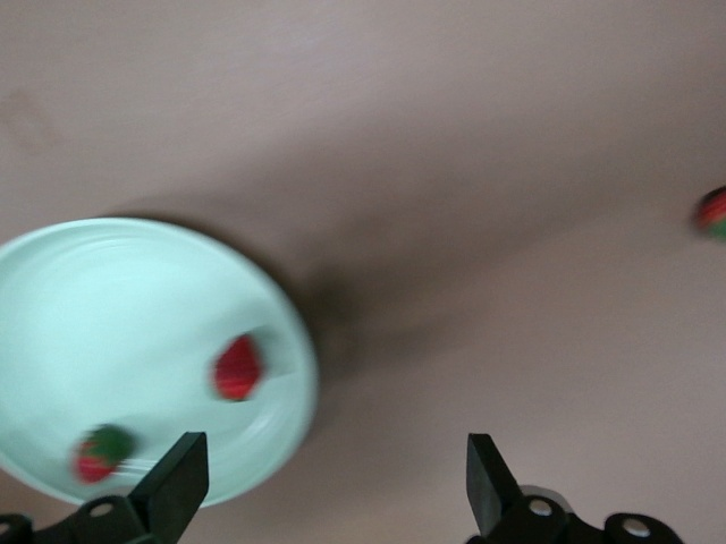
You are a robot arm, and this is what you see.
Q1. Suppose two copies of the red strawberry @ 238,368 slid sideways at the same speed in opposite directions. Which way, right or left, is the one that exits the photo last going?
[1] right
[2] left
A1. 1

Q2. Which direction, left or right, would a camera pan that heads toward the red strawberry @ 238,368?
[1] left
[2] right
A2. 1

